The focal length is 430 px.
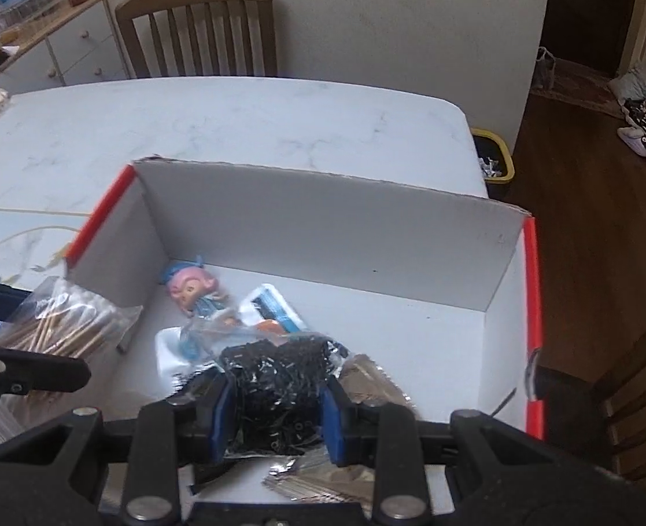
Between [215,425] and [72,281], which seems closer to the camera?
[215,425]

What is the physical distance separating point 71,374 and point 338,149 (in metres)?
0.350

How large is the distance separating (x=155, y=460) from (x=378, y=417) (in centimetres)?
5.0

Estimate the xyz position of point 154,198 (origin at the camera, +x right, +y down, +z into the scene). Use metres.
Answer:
(-0.121, -0.048, 0.293)

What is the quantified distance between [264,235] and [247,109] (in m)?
0.275

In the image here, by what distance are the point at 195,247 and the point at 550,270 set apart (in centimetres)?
122.6

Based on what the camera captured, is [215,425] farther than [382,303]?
No

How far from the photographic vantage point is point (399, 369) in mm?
283

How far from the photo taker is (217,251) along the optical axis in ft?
1.082

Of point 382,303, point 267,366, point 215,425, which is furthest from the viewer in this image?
point 382,303

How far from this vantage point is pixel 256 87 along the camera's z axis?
0.555 metres

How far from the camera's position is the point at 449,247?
0.267 m

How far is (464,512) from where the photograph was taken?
5.4cm

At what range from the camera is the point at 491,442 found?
0.264 ft

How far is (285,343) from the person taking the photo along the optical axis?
0.445 ft

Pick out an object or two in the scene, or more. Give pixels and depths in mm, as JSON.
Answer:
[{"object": "black bag", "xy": [279, 380], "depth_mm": 126}]

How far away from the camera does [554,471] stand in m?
0.061

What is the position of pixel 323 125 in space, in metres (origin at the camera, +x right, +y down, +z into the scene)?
(0.002, -0.157, 0.477)
